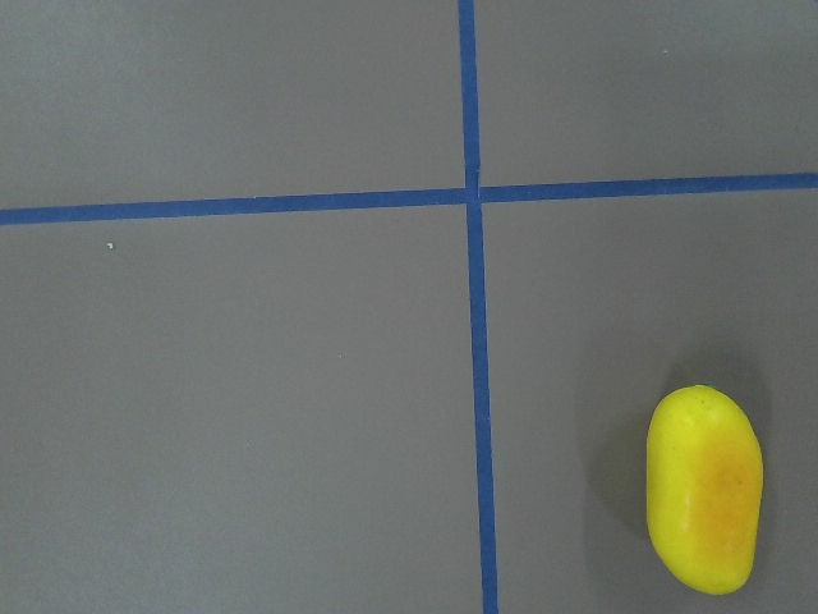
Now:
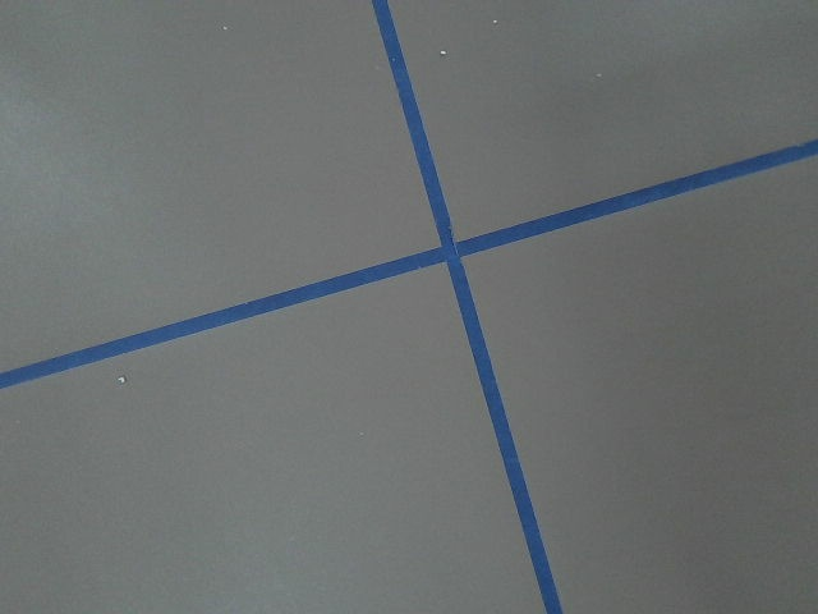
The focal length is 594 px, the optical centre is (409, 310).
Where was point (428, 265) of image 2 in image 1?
[447, 203]
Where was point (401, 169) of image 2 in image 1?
[443, 99]
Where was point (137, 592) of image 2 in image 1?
[79, 462]
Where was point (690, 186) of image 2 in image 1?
[727, 186]
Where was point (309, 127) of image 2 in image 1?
[360, 33]
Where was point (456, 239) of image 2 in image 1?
[482, 184]
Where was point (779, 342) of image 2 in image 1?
[774, 361]
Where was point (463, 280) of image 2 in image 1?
[478, 227]
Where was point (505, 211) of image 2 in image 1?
[537, 167]
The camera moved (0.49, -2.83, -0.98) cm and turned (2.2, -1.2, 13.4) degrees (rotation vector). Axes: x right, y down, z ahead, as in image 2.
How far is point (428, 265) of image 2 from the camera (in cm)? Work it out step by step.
Match in image 1: (447, 203)
Lens distortion: small
With the camera's turn undone = (447, 203) rotated by (-2.2, 1.2, -13.4) degrees = (436, 219)
Shift in y = 219 - 265 = -46 px
Pixels from centre = 219 - 310 = -91 px
Depth = (focal length * move down - pixels from centre * move ahead) / shift = (594 * (-2.83) - (-91) * (-0.98)) / (-46) = (-1681.02 - 89.18) / (-46) = -1770.2 / (-46) = 38.5 cm
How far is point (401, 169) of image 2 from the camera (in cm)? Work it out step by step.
Match in image 1: (443, 99)
Lens distortion: small
With the camera's turn undone = (443, 99) rotated by (-2.2, 1.2, -13.4) degrees = (408, 121)
Shift in y = 121 - 169 = -48 px
Pixels from centre = 121 - 310 = -189 px
Depth = (focal length * move down - pixels from centre * move ahead) / shift = (594 * (-2.83) - (-189) * (-0.98)) / (-48) = (-1681.02 - 185.22) / (-48) = -1866.24 / (-48) = 38.9 cm
